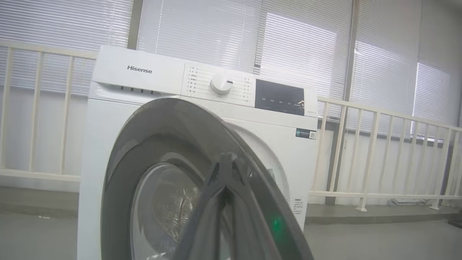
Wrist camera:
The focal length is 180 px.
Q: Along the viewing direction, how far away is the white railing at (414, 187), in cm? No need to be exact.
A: 142
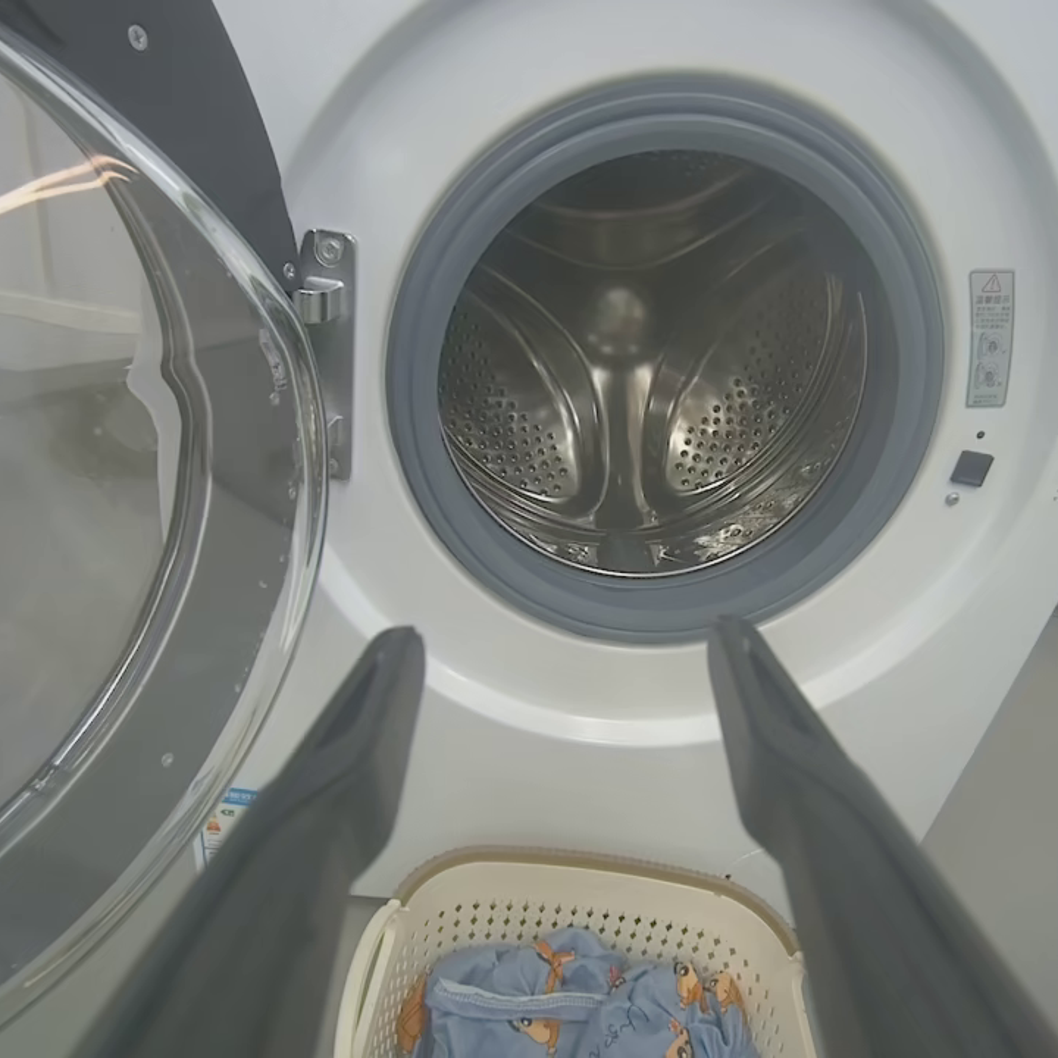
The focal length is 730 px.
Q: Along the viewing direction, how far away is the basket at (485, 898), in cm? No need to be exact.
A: 51
